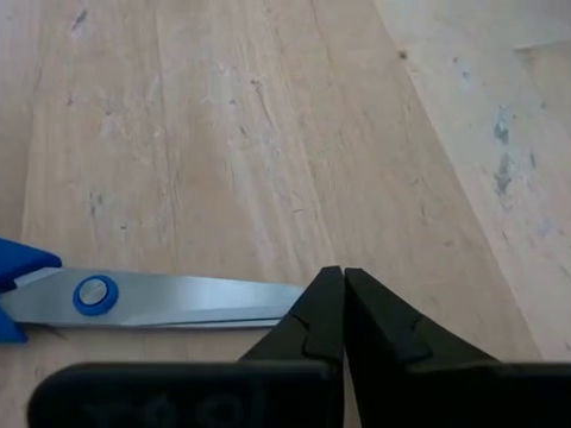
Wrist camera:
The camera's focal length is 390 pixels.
Operator: Which is closer to the camera if you compare the spot at pixel (245,196) and the spot at pixel (287,337)?
A. the spot at pixel (245,196)
B. the spot at pixel (287,337)
Robot: B
Operator: Which is closer to the camera if you compare the spot at pixel (377,104) and the spot at pixel (240,351)?
A. the spot at pixel (377,104)
B. the spot at pixel (240,351)
Robot: B
Operator: Is the spot at pixel (12,264) more than 9 in from where the picture was taken?
A. No
B. Yes
Robot: A
Operator: what depth is the spot at pixel (560,186) at
A. 7.7 in
B. 20.9 in
C. 4.7 in
D. 12.7 in
Robot: C
Operator: Measure how far the spot at pixel (287,337) and the spot at pixel (560,186) are from each other.
A. 4.2 in
B. 7.4 in
C. 12.8 in
D. 22.4 in
Robot: A
Operator: Distance of the spot at pixel (194,192) from the lens?
A. 2.8 in
B. 1.6 in
C. 5.0 in
Robot: C
